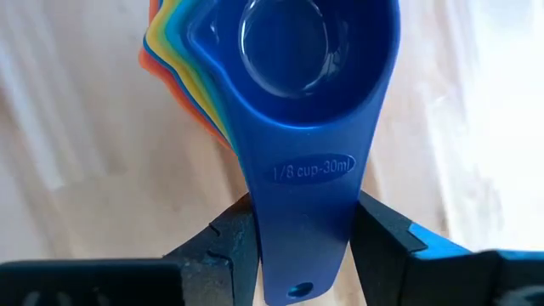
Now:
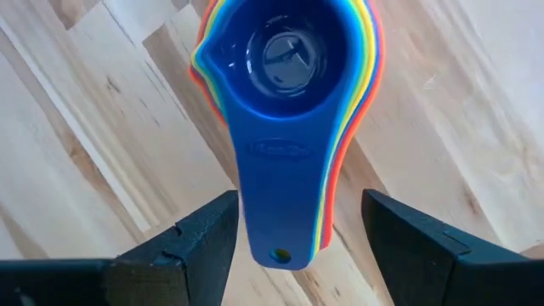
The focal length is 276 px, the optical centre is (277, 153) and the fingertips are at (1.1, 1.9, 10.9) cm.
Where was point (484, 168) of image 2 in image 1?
[459, 192]
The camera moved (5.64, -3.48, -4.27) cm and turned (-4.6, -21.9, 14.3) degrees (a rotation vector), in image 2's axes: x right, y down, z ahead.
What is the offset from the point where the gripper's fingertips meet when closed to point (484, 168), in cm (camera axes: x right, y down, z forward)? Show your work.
In image 1: (459, 192)
Lens distortion: small
With the camera's turn undone = (459, 192) rotated by (4.6, 21.9, -14.3) degrees = (678, 98)
Parallax in x = 678 - 484 = 194 px
Pixels from centre = 678 - 277 = 401 px
Depth = (focal length × move right - pixels from centre × move ahead) / parallax = (276 × 5.64 - 401 × (-4.27)) / 194 = (1556.64 - (-1712.27)) / 194 = 3268.91 / 194 = 16.9 cm
Right of the camera ≈ 12.9 cm
Down from the camera ≈ 0.9 cm
From the fingertips = (right, down, depth) - fingertips = (12.9, 0.9, 16.9) - (1.1, 1.9, 10.9) = (11.8, -1.0, 6.0) cm
Between the fingers? no
